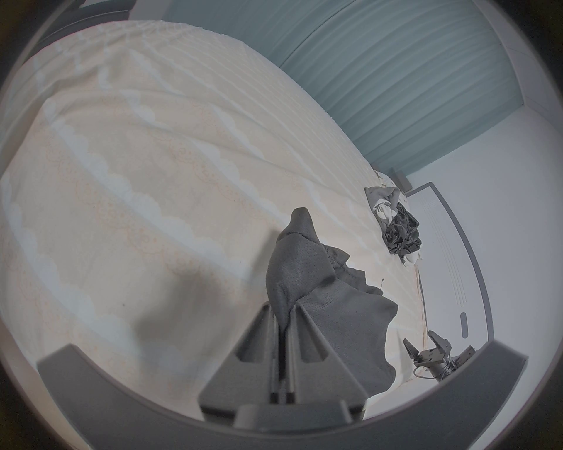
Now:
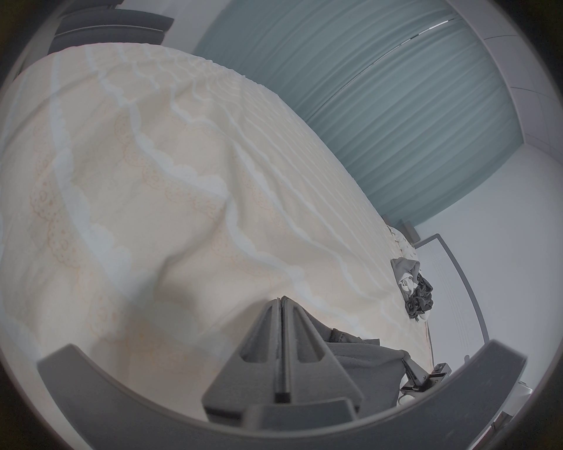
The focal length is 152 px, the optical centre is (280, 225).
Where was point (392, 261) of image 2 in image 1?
[367, 189]
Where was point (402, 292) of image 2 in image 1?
[379, 221]
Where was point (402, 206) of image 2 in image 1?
[392, 153]
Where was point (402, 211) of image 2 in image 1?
[392, 158]
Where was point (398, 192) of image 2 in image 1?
[387, 137]
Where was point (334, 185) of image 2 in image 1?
[278, 96]
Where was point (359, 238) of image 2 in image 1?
[295, 132]
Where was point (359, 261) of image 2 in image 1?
[277, 138]
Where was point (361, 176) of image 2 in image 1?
[345, 119]
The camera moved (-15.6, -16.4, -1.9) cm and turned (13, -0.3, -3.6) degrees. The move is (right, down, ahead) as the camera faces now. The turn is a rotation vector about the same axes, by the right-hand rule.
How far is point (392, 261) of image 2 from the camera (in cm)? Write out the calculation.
In image 1: (367, 189)
Lens distortion: too large to triangulate
Depth ≈ 59.6 cm
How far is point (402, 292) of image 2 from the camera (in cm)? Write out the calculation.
In image 1: (379, 221)
Lens distortion: too large to triangulate
Depth ≈ 50.0 cm
